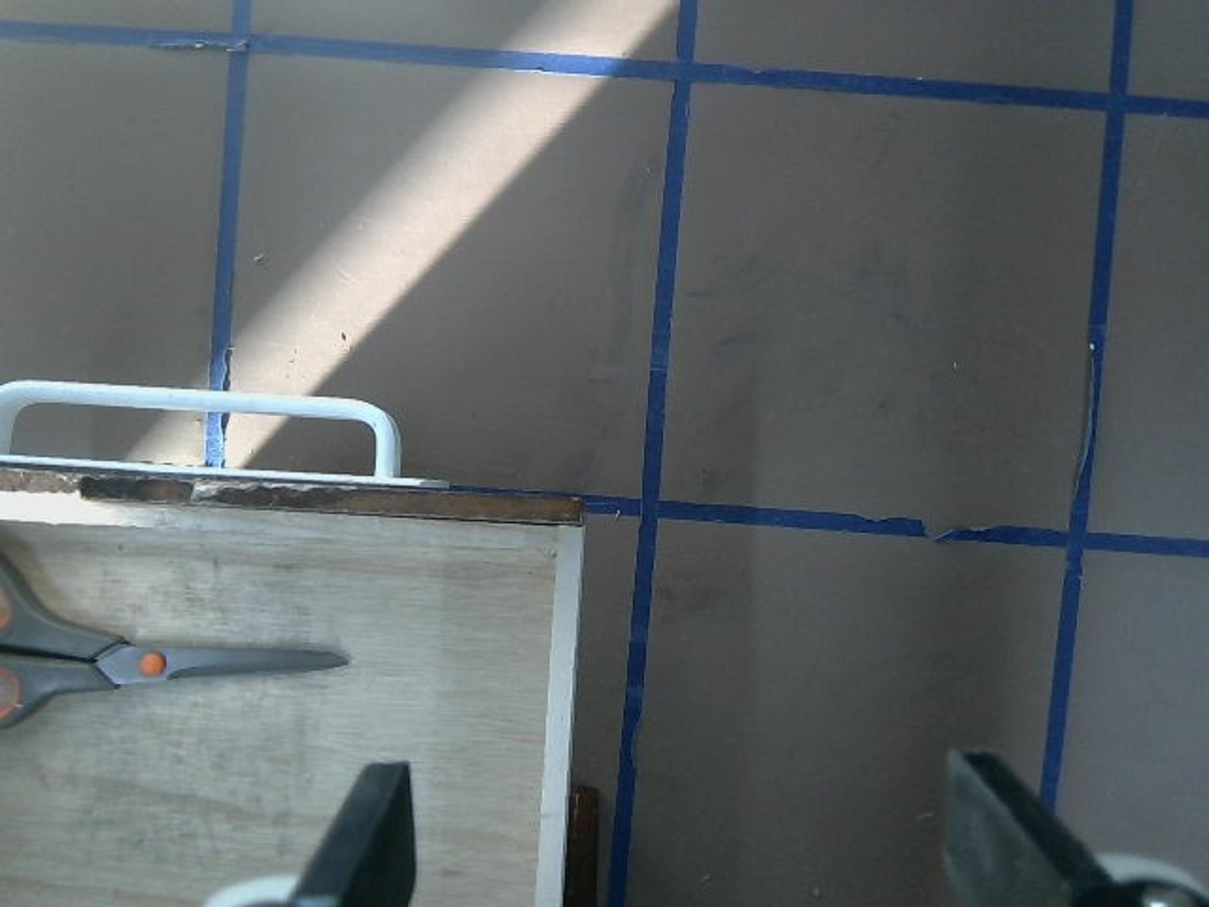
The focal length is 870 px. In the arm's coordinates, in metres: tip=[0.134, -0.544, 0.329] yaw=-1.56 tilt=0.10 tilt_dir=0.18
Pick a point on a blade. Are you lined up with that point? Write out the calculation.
Blade: at (127, 662)
Going straight down, the gripper lands at: (643, 560)
Error right in the image ~ -0.220 m
Error up in the image ~ -0.026 m
Image right, in the arm's axes = (cos(yaw), sin(yaw)) = (cos(-1.56), sin(-1.56)) = (0.011, -1.000)
Image up, in the arm's axes = (-sin(yaw), cos(yaw)) = (1.000, 0.011)
Move = error right * image right + error up * image up = -0.220 * (0.011, -1.000) + (-0.026) * (1.000, 0.011) = (-0.028, 0.220) m
Target = tip + move = (0.134, -0.544) + (-0.028, 0.220) = (0.106, -0.324) m
Length of the move = sqrt((-0.028)**2 + 0.220**2) = 0.222 m
Lined up (within 0.02 m)? 0.222 >= 0.02, so no
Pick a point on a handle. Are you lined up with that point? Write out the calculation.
Handle: at (19, 395)
Going straight down, the gripper lands at: (643, 560)
Error right in the image ~ -0.259 m
Error up in the image ~ 0.087 m
Image right, in the arm's axes = (cos(yaw), sin(yaw)) = (cos(-1.56), sin(-1.56)) = (0.011, -1.000)
Image up, in the arm's axes = (-sin(yaw), cos(yaw)) = (1.000, 0.011)
Move = error right * image right + error up * image up = -0.259 * (0.011, -1.000) + 0.087 * (1.000, 0.011) = (0.084, 0.260) m
Target = tip + move = (0.134, -0.544) + (0.084, 0.260) = (0.218, -0.284) m
Length of the move = sqrt(0.084**2 + 0.260**2) = 0.273 m
Lined up (within 0.02 m)? 0.273 >= 0.02, so no
